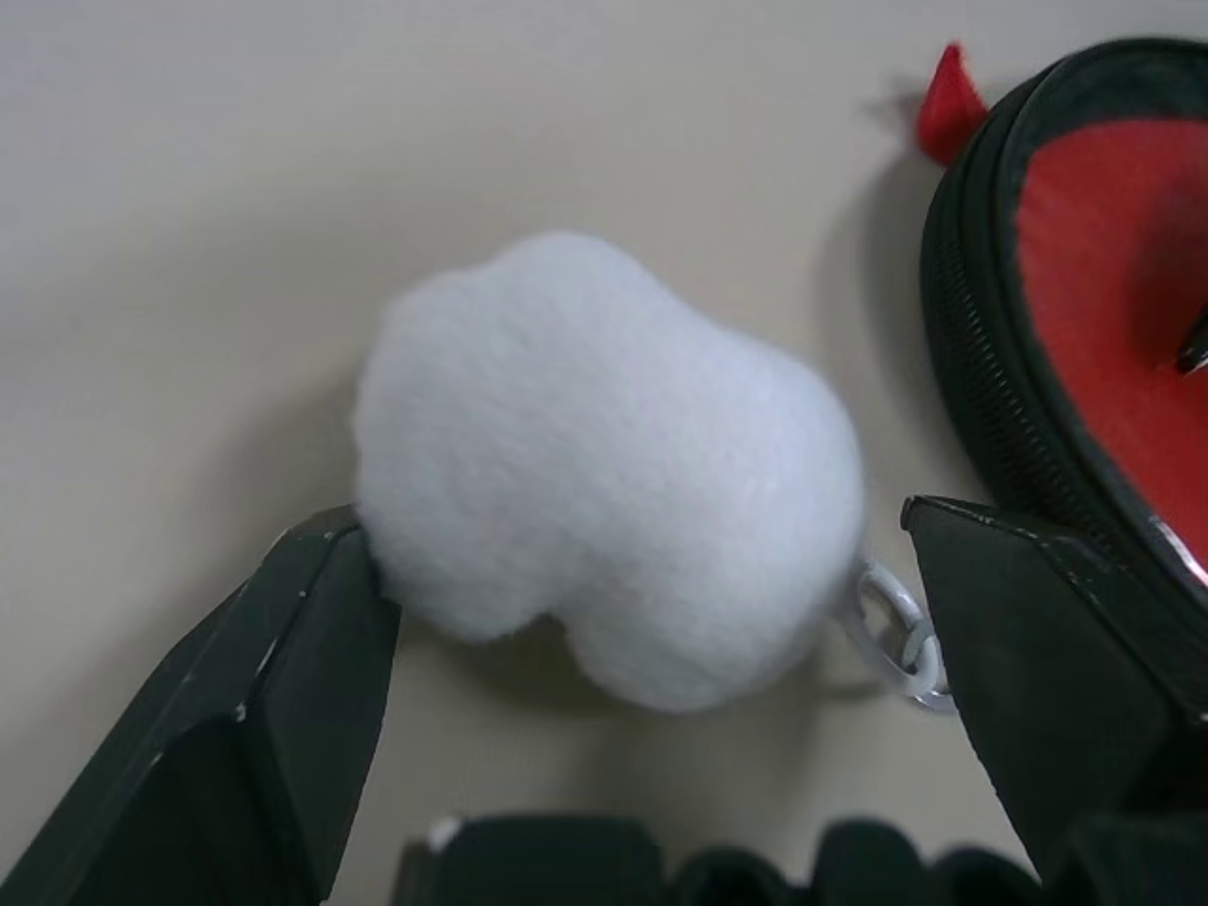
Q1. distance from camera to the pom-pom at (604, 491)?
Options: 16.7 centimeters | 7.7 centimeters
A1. 7.7 centimeters

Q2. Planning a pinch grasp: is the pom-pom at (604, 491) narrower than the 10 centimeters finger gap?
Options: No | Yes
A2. Yes

